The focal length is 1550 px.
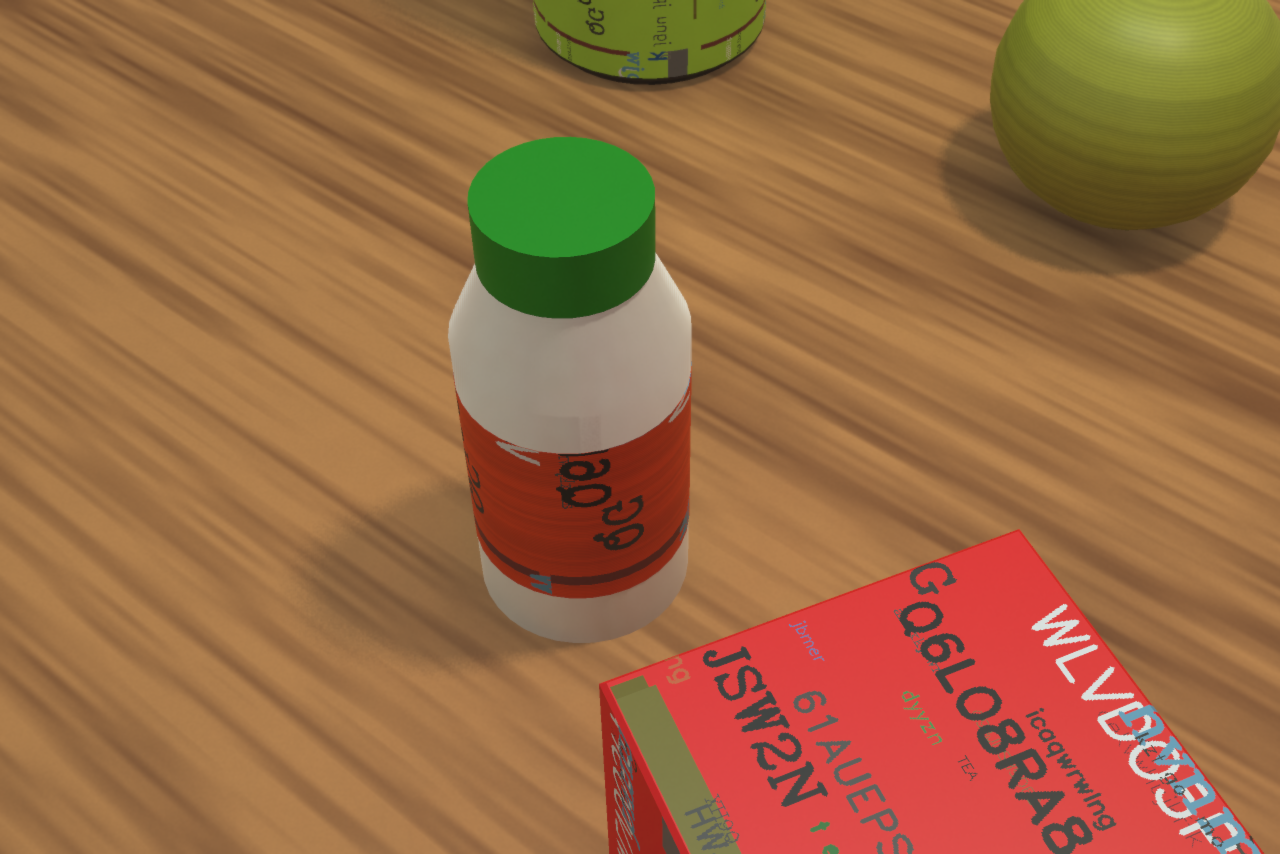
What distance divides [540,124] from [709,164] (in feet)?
0.158

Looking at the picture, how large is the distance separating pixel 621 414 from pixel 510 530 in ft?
0.128

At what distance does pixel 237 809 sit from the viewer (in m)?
0.280

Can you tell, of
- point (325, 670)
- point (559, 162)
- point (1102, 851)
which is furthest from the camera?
point (325, 670)

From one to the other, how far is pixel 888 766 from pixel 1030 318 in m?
0.189

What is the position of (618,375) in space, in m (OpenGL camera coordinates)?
(-0.004, 0.008, -0.253)

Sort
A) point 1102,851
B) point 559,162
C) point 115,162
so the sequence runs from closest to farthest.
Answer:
1. point 1102,851
2. point 559,162
3. point 115,162

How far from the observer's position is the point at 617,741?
0.207m

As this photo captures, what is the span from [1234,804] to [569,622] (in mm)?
126

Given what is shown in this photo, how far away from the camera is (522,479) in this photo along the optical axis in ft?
0.882

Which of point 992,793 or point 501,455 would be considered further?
point 501,455

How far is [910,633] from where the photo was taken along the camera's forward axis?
21.1 centimetres

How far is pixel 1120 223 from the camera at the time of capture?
36.5 centimetres

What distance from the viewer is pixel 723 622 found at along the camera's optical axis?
0.306m

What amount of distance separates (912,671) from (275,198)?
0.247 meters

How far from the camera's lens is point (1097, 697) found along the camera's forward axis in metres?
0.204

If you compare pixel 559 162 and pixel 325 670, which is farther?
pixel 325 670

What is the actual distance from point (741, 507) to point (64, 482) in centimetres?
14.6

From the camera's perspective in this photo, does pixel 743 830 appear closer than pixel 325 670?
Yes

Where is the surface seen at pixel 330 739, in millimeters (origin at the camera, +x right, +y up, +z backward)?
(-58, -59, -290)

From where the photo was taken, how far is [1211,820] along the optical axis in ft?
0.629

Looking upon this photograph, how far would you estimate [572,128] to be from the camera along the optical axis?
1.358 feet

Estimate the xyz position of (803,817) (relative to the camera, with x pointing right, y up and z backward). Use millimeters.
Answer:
(20, -49, -193)
